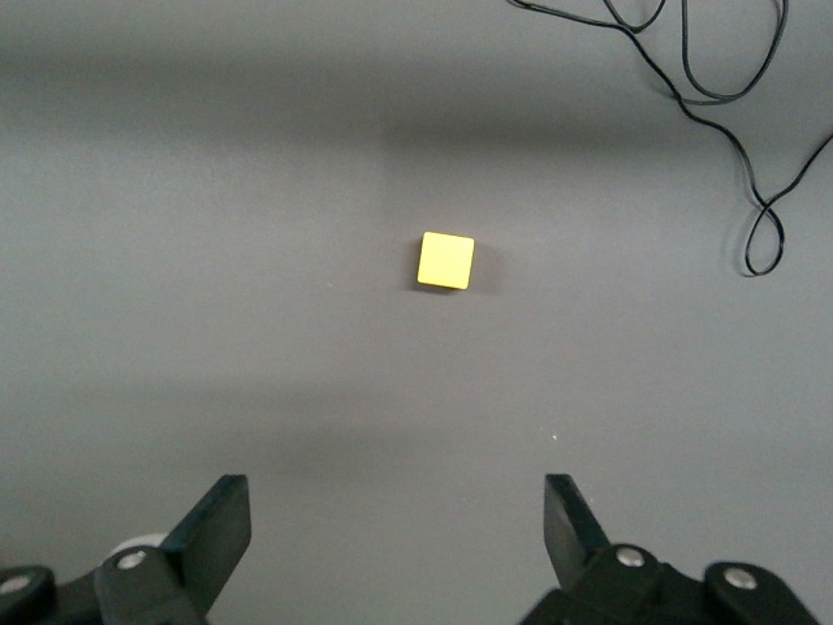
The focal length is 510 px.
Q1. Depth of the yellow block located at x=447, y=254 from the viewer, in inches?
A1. 19.5 inches

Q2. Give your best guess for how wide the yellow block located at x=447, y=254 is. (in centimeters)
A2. 5.0 centimeters

